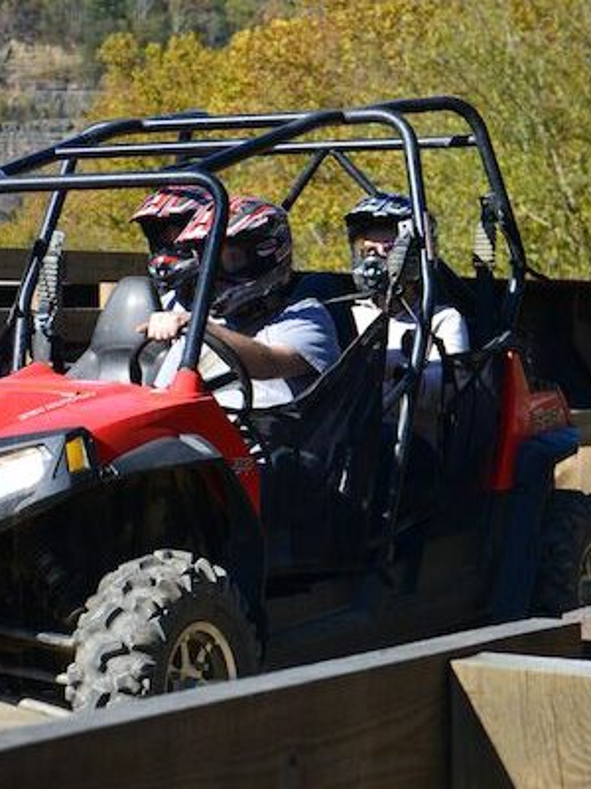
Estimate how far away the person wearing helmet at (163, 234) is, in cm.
1097.4
